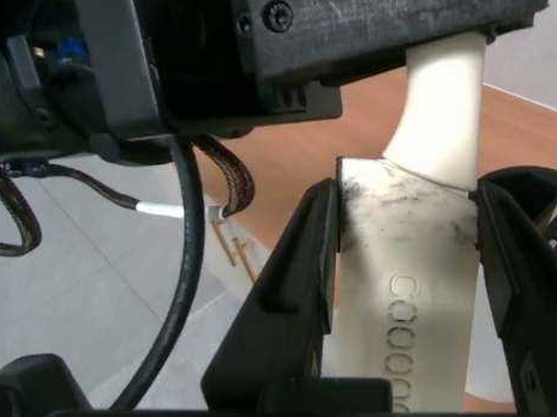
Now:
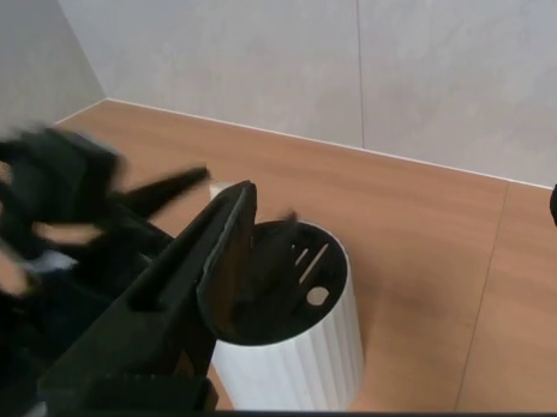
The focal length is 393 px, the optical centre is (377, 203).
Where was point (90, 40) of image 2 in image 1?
out of view
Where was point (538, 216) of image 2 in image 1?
out of view
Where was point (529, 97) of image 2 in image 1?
out of view
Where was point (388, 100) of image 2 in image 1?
out of view
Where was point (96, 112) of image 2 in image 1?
hidden
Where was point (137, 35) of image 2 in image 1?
out of view
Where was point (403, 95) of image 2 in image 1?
out of view
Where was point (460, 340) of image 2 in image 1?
out of view
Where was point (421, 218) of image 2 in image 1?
out of view
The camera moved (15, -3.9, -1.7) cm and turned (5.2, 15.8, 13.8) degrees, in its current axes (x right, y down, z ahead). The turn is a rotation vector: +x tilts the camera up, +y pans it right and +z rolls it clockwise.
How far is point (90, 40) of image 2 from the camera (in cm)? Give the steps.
Match in image 1: out of view, so can't triangulate
Estimated depth: about 98.2 cm
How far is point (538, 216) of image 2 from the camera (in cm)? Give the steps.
Match in image 1: out of view, so can't triangulate
Estimated depth: about 71.3 cm
